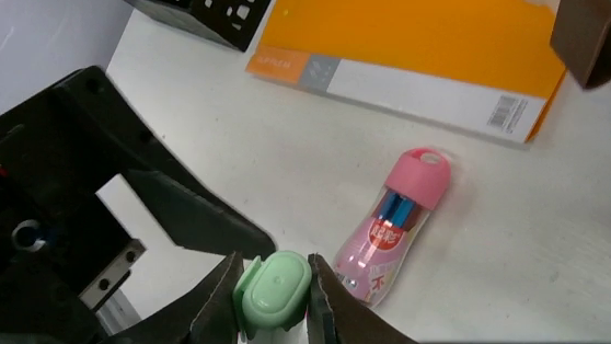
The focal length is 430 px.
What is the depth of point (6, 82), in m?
0.681
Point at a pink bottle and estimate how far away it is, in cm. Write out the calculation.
Pixel: (367, 262)
Edges: (372, 210), (415, 236)
Size in the image = sqrt((415 - 372)^2 + (236 - 210)^2) = 50 px
Actual size ≈ 3.8 cm
Distance from the camera = focal length * actual size / size in the image = 430 * 3.8 / 50 = 32.7 cm
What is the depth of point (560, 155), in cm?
29.3
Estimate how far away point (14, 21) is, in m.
0.653
